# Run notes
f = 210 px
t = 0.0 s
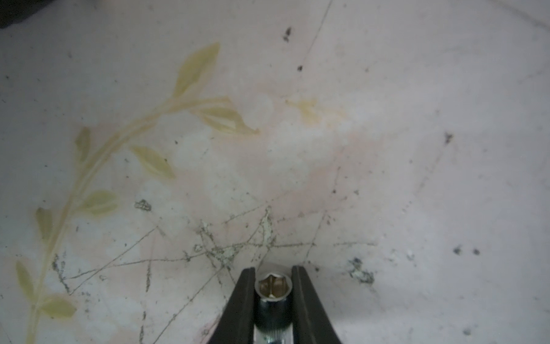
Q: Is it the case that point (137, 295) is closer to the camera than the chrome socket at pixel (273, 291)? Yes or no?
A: no
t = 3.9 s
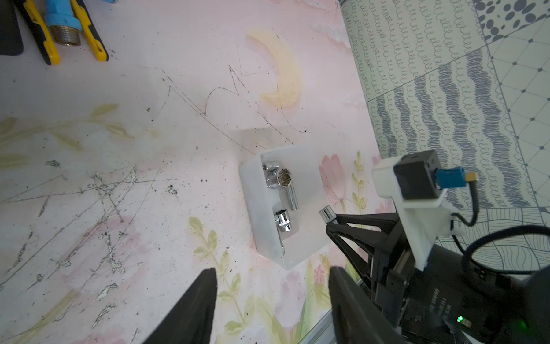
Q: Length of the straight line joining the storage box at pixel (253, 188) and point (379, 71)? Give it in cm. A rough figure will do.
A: roughly 60 cm
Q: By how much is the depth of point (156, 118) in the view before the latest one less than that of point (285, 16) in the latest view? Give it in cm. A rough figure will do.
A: 35 cm
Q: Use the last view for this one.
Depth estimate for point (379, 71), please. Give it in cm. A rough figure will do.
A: roughly 65 cm
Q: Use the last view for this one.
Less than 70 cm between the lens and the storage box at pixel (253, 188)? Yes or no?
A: yes
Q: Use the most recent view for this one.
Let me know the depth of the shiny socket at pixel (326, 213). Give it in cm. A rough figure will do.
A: roughly 28 cm
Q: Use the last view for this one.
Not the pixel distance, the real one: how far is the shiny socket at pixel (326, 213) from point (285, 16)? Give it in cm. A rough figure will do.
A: roughly 42 cm
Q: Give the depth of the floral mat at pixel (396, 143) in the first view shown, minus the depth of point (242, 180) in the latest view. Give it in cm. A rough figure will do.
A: -23 cm
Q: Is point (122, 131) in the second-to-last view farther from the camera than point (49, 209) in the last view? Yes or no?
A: no
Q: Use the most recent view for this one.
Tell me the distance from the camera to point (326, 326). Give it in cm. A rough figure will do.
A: roughly 38 cm
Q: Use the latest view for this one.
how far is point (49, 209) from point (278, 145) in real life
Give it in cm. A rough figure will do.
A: roughly 30 cm
